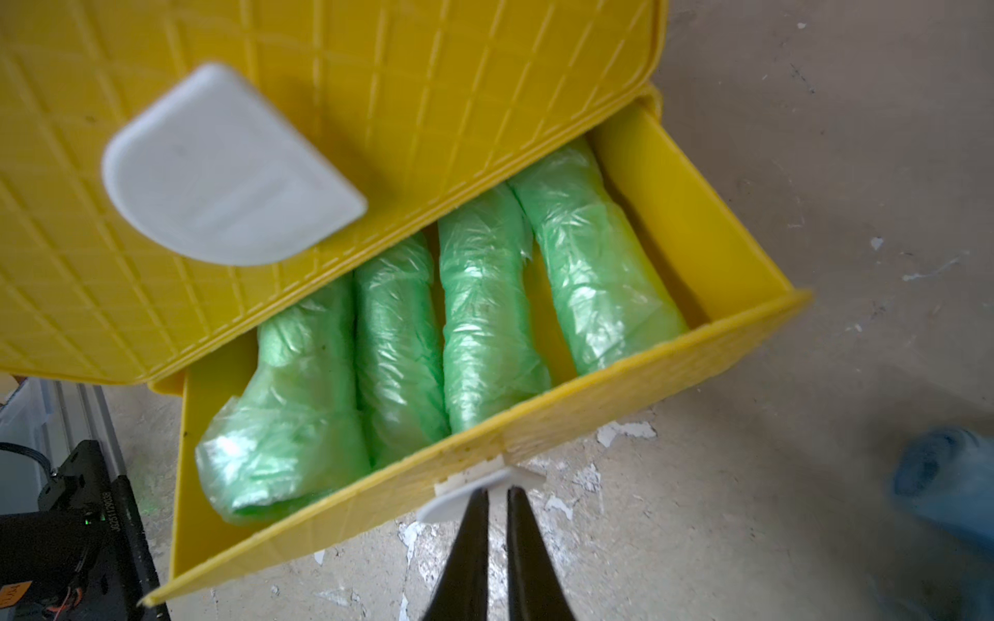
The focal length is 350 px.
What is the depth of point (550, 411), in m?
0.085
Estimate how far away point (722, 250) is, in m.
0.096
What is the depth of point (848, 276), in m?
0.189
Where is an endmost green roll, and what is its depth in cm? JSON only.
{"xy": [619, 315], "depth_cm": 11.0}
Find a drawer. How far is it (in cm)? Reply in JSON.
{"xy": [736, 322], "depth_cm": 7.4}
